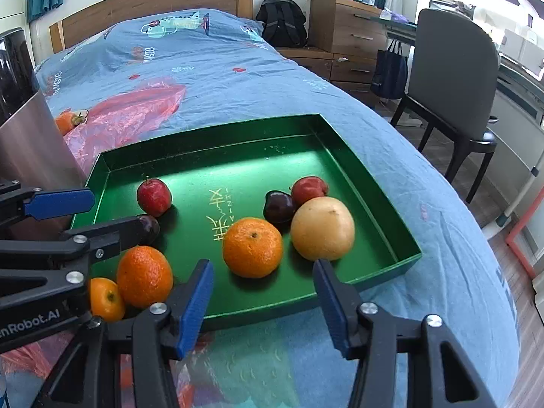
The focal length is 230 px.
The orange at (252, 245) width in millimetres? I'd say 43 millimeters.
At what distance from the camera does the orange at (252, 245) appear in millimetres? 154 millimeters from the camera.
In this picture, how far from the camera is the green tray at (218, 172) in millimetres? It's 255 millimeters away.
